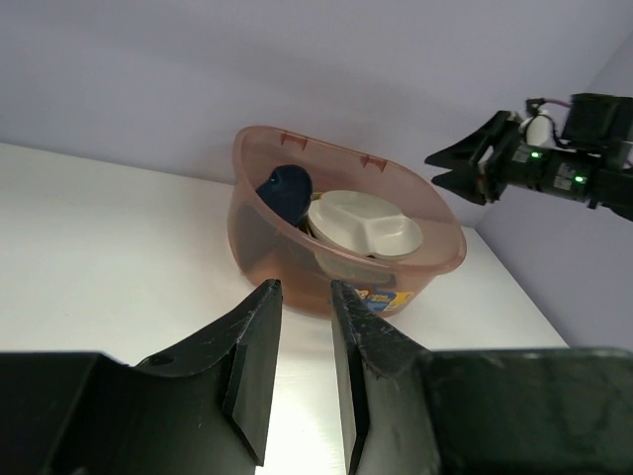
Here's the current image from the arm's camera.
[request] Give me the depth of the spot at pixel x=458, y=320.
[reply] 28.8 in
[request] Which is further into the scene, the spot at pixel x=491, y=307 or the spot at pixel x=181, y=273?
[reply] The spot at pixel x=491, y=307
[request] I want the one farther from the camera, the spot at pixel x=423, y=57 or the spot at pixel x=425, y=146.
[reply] The spot at pixel x=425, y=146
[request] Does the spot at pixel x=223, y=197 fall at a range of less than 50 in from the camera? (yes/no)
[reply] Yes
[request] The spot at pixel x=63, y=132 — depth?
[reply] 24.9 in
